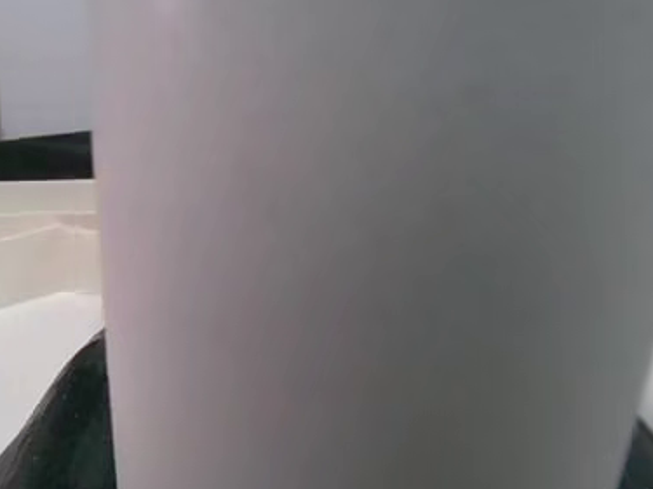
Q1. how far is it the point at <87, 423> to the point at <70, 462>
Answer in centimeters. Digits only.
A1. 0.4

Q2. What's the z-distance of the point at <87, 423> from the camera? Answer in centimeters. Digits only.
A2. 6.3

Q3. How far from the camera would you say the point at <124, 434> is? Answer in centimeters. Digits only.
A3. 5.6

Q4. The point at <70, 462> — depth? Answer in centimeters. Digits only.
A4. 5.9

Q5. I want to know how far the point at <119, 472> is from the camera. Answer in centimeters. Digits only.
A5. 5.8

